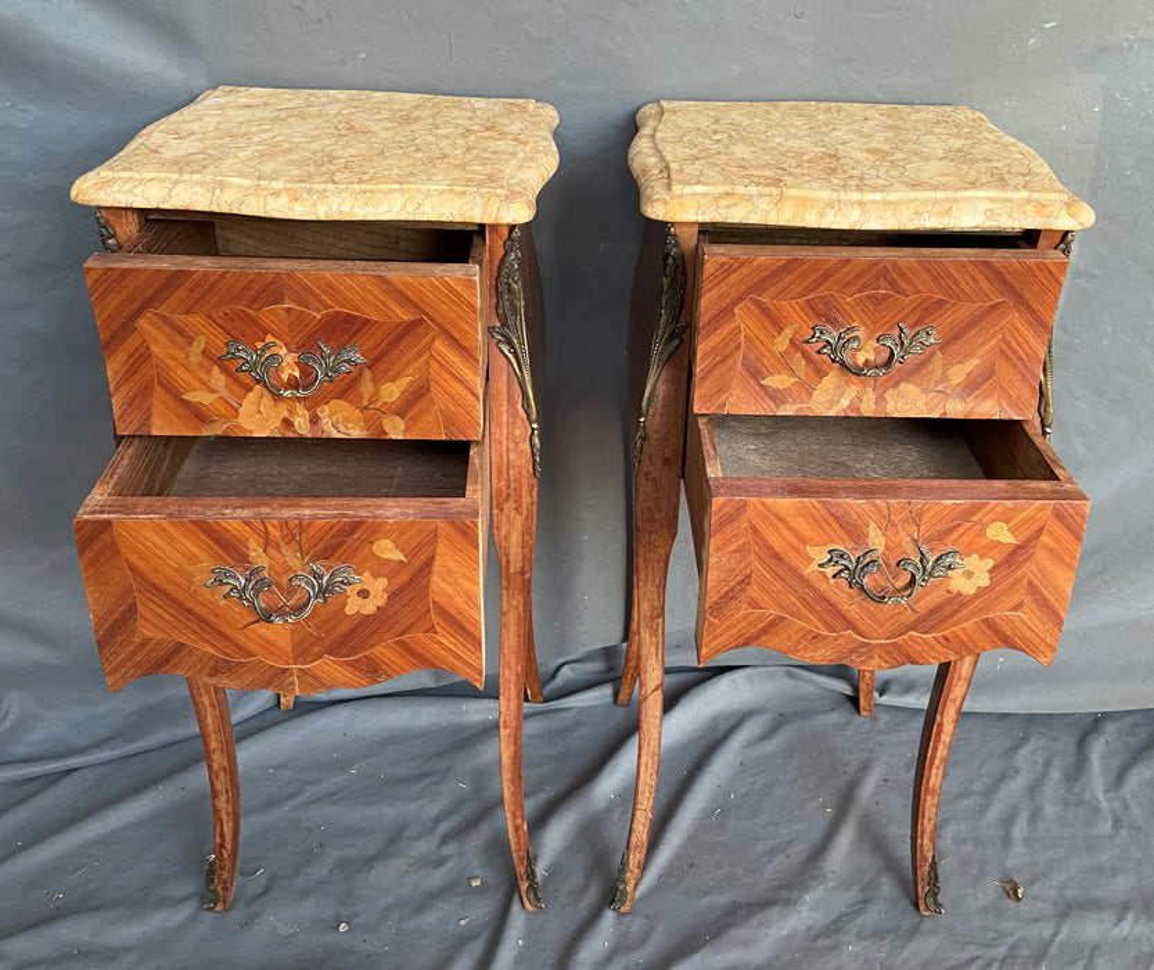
The wooden drawer at <299, 536> has a depth from the camera of 1.32 m.
Edge to edge, the curved wooden leg at <514, 509> spans 0.04 m.
Looking through the camera, the nightstand at <316, 403> is about 1.39 m away.
A ruler laid along the beige marble top at <334, 158> would read about 0.41 m.
The physical length of the nightstand at <316, 403> comes to roughly 0.67 m.
The nightstand at <316, 403> is approximately 0.35 m in width.
The beige marble top at <334, 158> sits 1.41 m from the camera.
